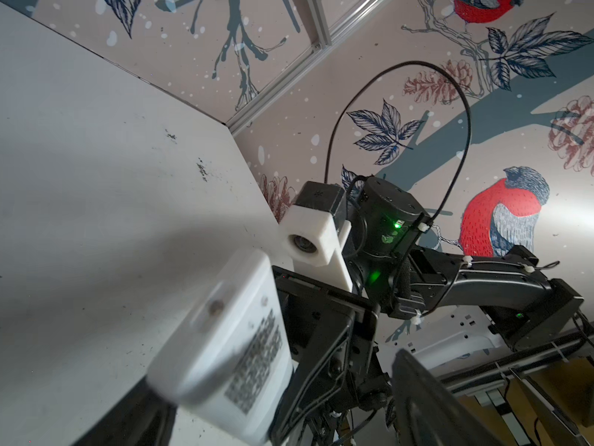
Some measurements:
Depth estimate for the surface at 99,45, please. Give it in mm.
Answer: Its depth is about 470 mm.
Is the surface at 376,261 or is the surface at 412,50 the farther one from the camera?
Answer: The surface at 412,50 is more distant.
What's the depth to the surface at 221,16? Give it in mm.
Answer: Roughly 566 mm.
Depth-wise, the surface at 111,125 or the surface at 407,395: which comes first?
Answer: The surface at 407,395 is nearer the lens.
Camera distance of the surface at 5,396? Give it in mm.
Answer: Roughly 174 mm.
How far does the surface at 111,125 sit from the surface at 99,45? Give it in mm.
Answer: I get 215 mm.
